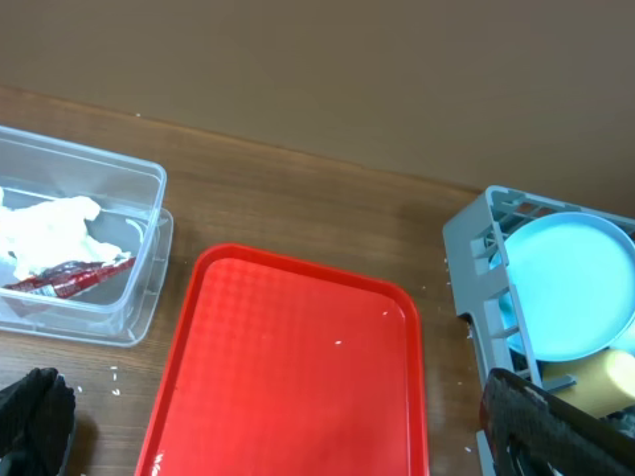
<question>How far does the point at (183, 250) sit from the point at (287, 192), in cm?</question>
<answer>Going straight from the point at (287, 192) to the point at (183, 250) covers 18.7 cm.</answer>
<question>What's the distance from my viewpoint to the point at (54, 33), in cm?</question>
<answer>The depth of the point at (54, 33) is 53.0 cm.</answer>
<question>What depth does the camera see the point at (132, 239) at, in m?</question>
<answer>The range from the camera to the point at (132, 239) is 0.518 m.</answer>
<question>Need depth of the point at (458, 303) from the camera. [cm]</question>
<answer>The depth of the point at (458, 303) is 62.3 cm.</answer>
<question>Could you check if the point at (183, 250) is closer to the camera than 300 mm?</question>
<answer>no</answer>
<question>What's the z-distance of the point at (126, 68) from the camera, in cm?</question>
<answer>Relative to the camera, the point at (126, 68) sits at a depth of 57.3 cm.</answer>
